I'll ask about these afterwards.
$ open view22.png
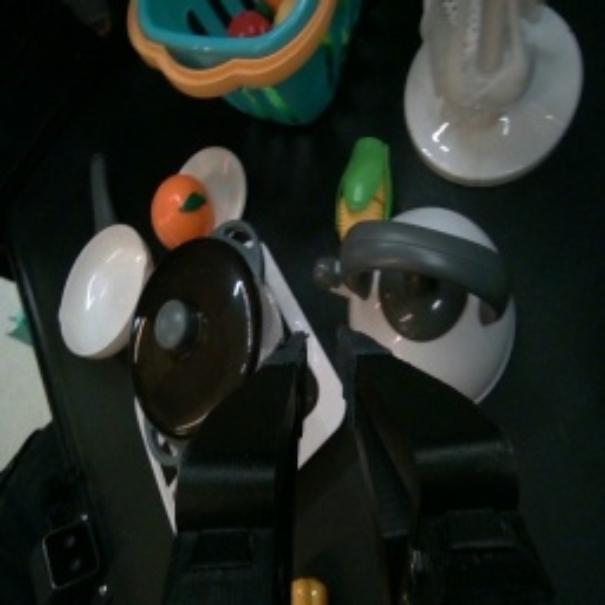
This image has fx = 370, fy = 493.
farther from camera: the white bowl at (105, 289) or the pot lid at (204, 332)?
The white bowl is the more distant one.

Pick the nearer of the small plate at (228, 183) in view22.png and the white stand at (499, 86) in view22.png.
The white stand is closest.

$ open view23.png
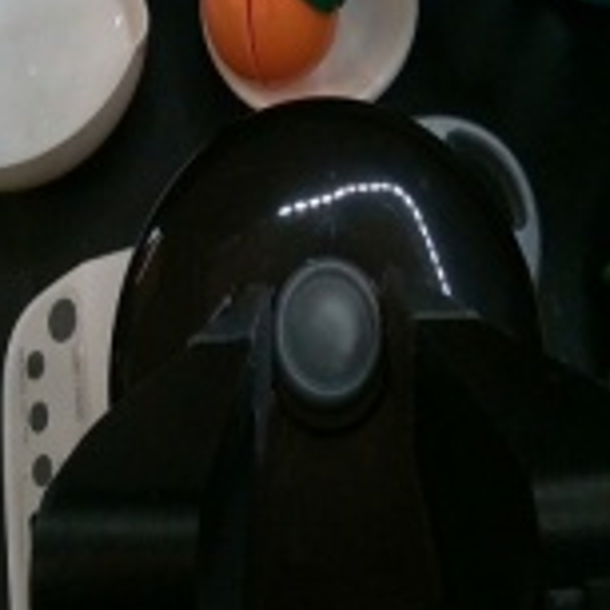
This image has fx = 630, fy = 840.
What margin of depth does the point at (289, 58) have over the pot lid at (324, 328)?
Estimated 4.3 inches.

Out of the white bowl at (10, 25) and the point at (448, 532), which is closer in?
Looks like the point at (448, 532).

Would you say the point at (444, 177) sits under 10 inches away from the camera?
Yes

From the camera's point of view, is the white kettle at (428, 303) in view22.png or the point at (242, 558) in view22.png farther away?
The white kettle at (428, 303) in view22.png, it's more distant.

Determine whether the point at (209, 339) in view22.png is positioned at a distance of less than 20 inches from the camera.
Yes

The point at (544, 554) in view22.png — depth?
9.7 inches or so.

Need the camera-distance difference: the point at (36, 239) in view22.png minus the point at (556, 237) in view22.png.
The point at (36, 239) in view22.png is farther by 9.8 inches.

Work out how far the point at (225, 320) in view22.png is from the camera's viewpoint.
Looks like 10.2 inches.

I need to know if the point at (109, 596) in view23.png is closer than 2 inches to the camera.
No

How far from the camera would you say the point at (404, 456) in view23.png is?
The point at (404, 456) in view23.png sits about 5.9 inches away.

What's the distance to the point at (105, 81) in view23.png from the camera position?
That's 11.1 inches.

